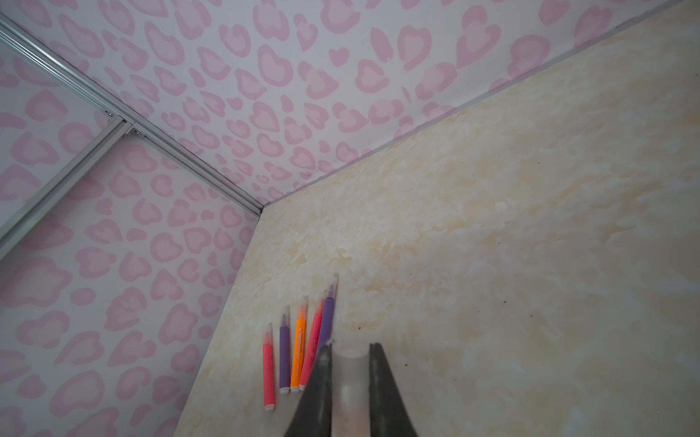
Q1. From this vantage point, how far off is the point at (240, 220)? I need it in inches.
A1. It's roughly 32 in from the lens.

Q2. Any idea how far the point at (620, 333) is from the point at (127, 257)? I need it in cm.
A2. roughly 83 cm

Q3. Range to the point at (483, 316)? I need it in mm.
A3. Depth: 264 mm.

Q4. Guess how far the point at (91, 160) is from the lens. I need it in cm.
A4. Somewhere near 53 cm.

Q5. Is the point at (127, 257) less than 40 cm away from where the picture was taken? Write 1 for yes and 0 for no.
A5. 0

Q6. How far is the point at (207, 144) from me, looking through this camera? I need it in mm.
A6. It's 670 mm away.

